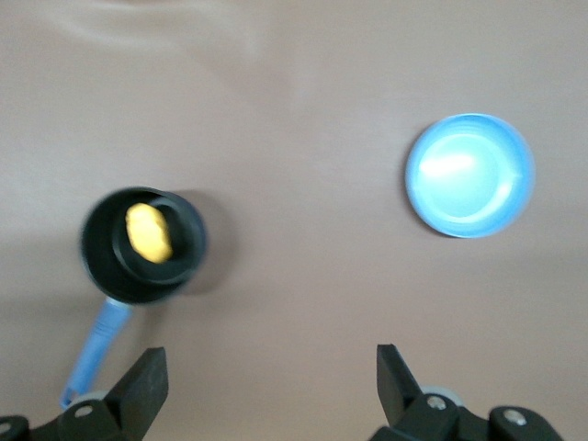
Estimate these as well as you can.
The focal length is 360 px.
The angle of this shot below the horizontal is 86 deg.
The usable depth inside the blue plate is 0.6 in.
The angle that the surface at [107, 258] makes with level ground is 85 deg.
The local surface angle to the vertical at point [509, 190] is 72 deg.
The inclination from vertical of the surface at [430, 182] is 87 deg.
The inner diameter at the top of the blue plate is 7.5 in.
